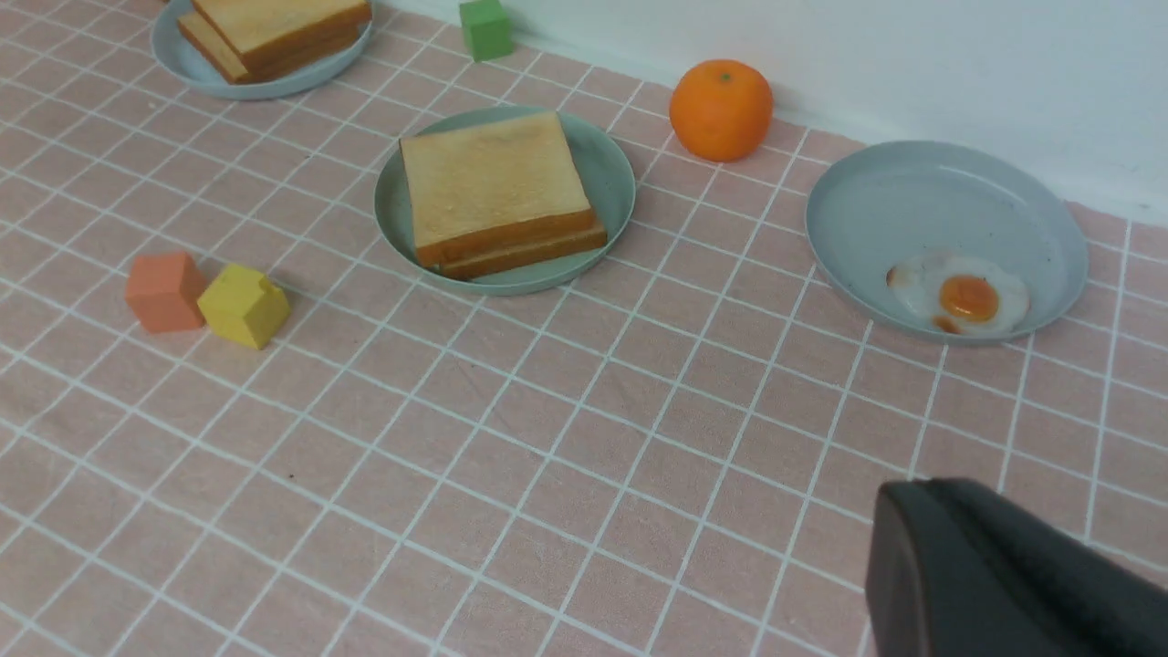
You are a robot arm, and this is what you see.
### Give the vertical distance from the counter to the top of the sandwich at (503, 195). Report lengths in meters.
0.052

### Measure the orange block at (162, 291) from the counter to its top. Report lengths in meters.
0.040

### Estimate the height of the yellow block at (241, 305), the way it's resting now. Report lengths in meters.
0.038

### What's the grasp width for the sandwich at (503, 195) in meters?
0.115

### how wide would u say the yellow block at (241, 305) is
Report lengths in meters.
0.048

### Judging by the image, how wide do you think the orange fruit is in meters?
0.075

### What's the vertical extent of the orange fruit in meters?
0.060

